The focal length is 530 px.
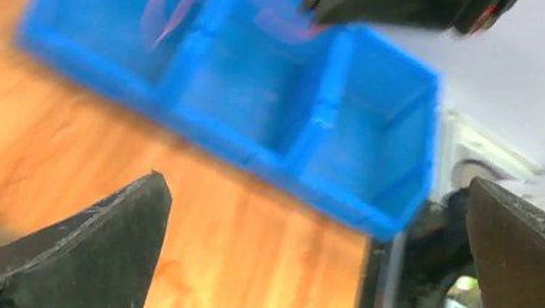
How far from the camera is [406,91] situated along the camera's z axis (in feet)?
2.416

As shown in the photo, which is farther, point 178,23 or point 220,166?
point 178,23

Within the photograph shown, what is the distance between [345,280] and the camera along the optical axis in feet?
2.020

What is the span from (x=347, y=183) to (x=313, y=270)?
5.37 inches

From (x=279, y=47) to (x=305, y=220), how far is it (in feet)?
0.837

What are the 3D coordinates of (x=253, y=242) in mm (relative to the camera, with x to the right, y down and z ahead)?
(-19, 95, 587)

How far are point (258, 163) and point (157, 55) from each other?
0.186 metres

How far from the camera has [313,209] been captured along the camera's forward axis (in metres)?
0.646

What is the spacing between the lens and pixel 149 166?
576 mm

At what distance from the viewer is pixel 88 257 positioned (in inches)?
4.00

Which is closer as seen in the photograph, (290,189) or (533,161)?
(290,189)

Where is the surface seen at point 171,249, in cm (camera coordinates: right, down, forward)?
(-9.8, 9.4, 53.9)

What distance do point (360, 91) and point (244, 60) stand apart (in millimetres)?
175

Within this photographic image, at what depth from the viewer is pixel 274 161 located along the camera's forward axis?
583 mm

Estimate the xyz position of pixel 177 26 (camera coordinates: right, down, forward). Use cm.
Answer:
(-12.0, -16.4, 68.4)

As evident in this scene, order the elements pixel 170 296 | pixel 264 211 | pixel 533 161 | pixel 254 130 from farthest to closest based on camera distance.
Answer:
pixel 533 161 → pixel 254 130 → pixel 264 211 → pixel 170 296

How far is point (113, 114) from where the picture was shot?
1.925 ft

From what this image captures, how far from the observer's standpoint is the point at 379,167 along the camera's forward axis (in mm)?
715

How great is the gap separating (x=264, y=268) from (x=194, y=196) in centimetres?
10.7

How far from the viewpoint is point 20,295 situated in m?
0.079

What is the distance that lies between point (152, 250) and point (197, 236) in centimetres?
42.6

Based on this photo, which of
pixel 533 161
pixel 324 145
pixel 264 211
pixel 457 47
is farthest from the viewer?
pixel 533 161

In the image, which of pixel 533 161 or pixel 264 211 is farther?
pixel 533 161
